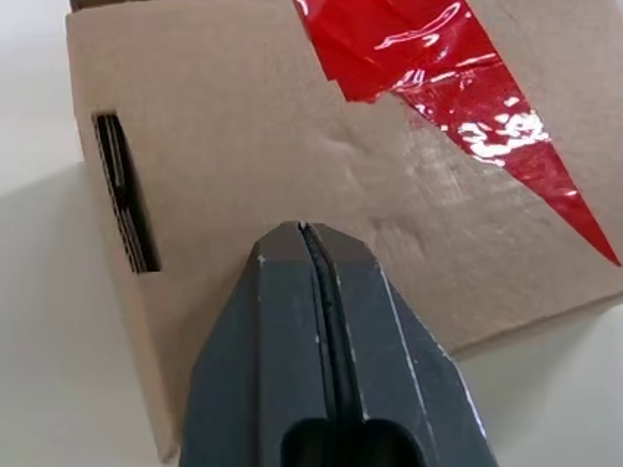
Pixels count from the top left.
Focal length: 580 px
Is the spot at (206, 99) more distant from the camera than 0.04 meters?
Yes.
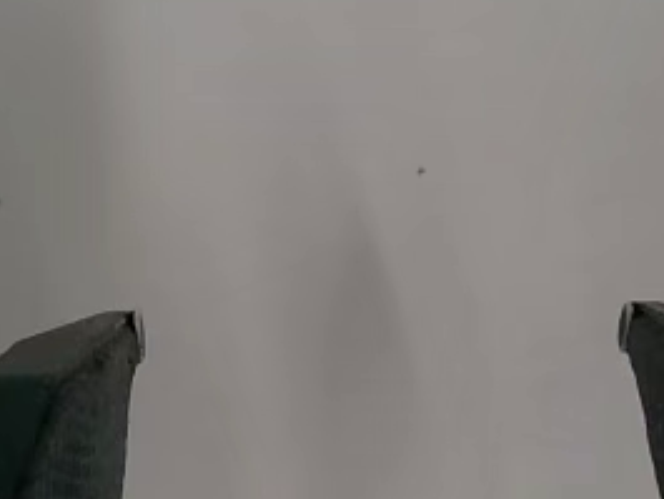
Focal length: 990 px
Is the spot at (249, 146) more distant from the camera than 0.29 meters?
No.
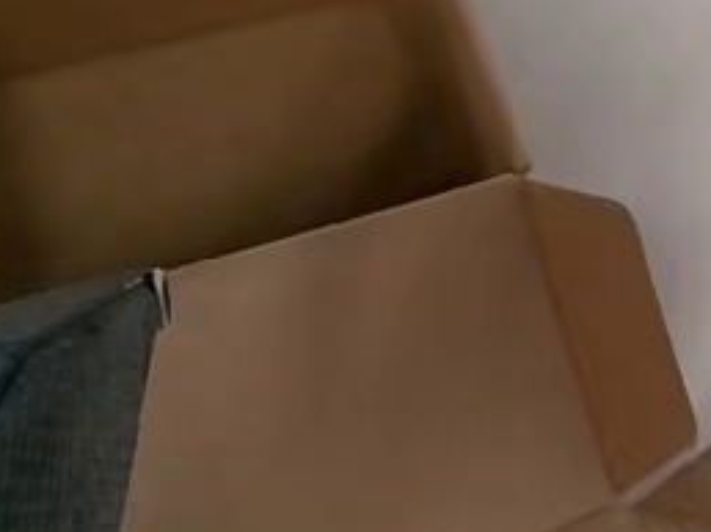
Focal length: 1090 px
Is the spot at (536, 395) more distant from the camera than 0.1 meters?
Yes.
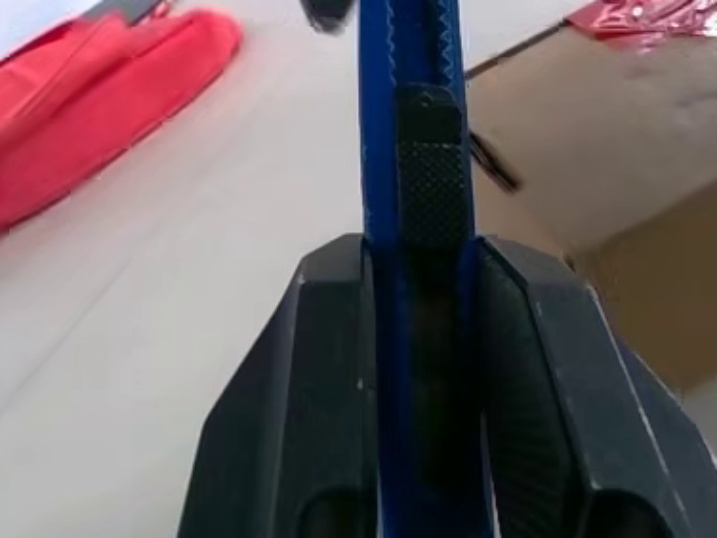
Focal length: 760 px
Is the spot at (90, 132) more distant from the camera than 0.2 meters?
Yes.
